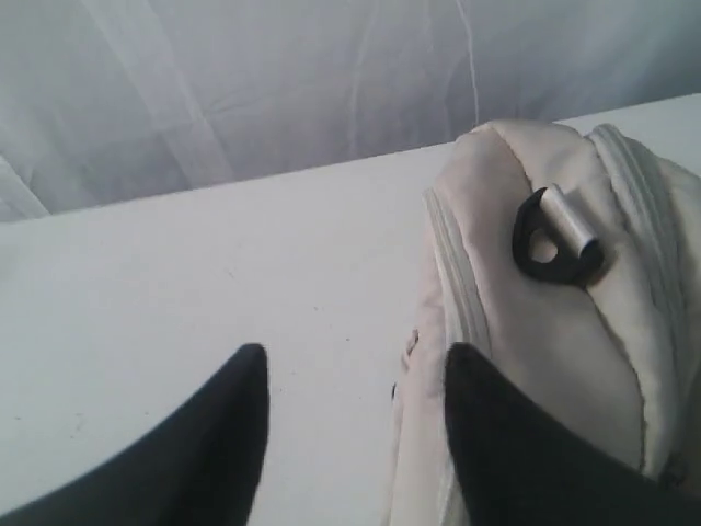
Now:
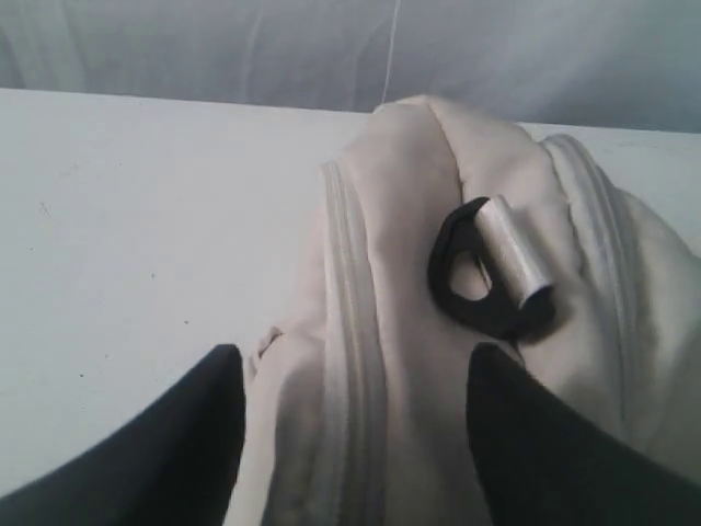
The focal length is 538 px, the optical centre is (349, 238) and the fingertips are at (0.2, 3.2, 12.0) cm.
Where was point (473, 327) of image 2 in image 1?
[548, 281]
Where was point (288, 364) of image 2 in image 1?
[421, 324]
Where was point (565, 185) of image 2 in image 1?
[606, 164]
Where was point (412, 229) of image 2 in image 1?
[494, 222]
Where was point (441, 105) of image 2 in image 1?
[503, 126]
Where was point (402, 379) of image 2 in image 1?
[498, 319]
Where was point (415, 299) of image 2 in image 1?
[503, 269]
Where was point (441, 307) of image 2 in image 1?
[525, 272]
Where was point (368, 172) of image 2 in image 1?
[456, 189]
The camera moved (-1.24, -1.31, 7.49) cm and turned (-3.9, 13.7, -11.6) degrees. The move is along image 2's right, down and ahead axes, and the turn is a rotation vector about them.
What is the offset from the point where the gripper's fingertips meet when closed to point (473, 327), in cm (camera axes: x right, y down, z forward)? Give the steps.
In image 1: (548, 281)
Lens distortion: small
Corrected for the turn = (548, 281) rotated by (3.9, -13.7, 11.6) degrees = (403, 267)
Disparity in x = 403 - 473 = -70 px
Pixels from centre = 403 - 349 = 54 px
Depth = (focal length · move right - pixels from centre · move ahead) / disparity = (538 · (-1.24) - 54 · 7.49) / (-70) = (-667.12 - 404.46) / (-70) = -1071.58 / (-70) = 15.3 cm
Right of the camera = (x - centre x) · depth / focal length = (473 - 349) · 15.3 / 538 = 3.5 cm
Down from the camera = (y - centre y) · depth / focal length = (327 - 238) · 15.3 / 538 = 2.5 cm
From the fingertips = (right, down, depth) - fingertips = (3.5, 2.5, 15.3) - (0.2, 3.2, 12.0) = (3.3, -0.7, 3.3) cm
Is that point where the fingertips would close? no
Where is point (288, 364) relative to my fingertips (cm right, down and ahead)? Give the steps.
In image 1: (421, 324)
Lens distortion: small
Corrected for the turn = (421, 324) rotated by (3.9, -13.7, 11.6) degrees = (278, 286)
Disparity in y = 286 - 364 = -78 px
Pixels from centre = 286 - 238 = 48 px
Depth = (focal length · move down - pixels from centre · move ahead) / disparity = (538 · (-1.31) - 48 · 7.49) / (-78) = (-704.78 - 359.52) / (-78) = -1064.3 / (-78) = 13.6 cm
Right of the camera = (x - centre x) · depth / focal length = (288 - 349) · 13.6 / 538 = -1.5 cm
Down from the camera = (y - centre y) · depth / focal length = (364 - 238) · 13.6 / 538 = 3.2 cm
From the fingertips = (right, down, depth) - fingertips = (-1.5, 3.2, 13.6) - (0.2, 3.2, 12.0) = (-1.7, 0.0, 1.6) cm
Is that point where the fingertips would close? no
